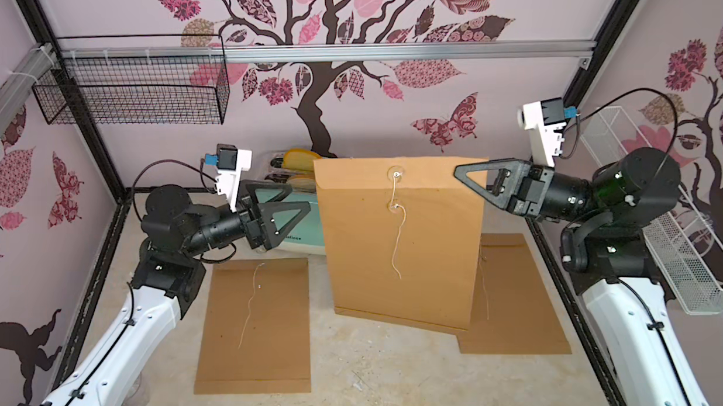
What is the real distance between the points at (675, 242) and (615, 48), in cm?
44.0
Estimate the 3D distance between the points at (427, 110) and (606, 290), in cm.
71.1
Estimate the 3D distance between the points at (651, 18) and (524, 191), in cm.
63.1
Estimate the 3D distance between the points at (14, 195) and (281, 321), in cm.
60.5
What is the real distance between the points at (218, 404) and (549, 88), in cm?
106.6
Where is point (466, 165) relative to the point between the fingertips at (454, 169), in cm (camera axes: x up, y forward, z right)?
0.5, -0.9, 1.3
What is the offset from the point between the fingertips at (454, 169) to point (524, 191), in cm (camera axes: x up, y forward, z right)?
-3.1, -1.9, 8.4
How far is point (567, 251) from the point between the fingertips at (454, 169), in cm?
16.9
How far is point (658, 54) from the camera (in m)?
0.780
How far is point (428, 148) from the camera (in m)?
1.170
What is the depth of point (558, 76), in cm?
101.1
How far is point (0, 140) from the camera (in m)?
0.790
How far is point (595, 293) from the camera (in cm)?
49.0
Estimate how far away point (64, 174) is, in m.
1.002
